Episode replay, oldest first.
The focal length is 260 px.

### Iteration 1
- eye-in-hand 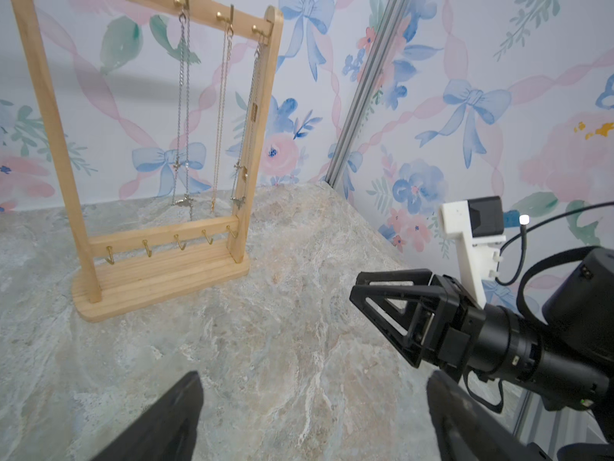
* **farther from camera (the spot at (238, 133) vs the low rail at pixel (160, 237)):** The spot at (238, 133).
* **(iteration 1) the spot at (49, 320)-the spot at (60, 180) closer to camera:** The spot at (60, 180).
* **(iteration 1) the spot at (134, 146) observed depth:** 20.2 inches.

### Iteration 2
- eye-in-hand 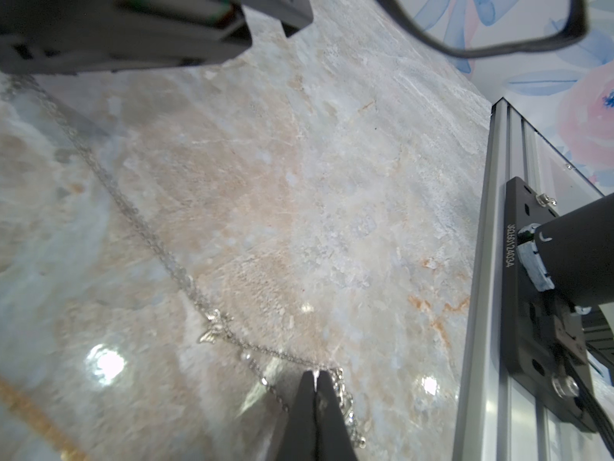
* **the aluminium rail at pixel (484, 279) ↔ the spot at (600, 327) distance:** 5.6 inches.
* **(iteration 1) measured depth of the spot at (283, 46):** 22.3 inches.
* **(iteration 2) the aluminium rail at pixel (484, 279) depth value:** 6.9 inches.
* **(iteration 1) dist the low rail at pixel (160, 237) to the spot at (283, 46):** 17.9 inches.
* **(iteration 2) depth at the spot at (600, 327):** 8.3 inches.
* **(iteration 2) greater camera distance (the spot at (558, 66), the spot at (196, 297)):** The spot at (558, 66).
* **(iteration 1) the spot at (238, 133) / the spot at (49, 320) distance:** 18.2 inches.
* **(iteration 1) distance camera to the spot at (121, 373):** 12.5 inches.
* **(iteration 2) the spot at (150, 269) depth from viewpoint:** 3.8 inches.
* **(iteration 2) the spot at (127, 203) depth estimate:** 4.0 inches.
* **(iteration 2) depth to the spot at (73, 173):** 3.9 inches.
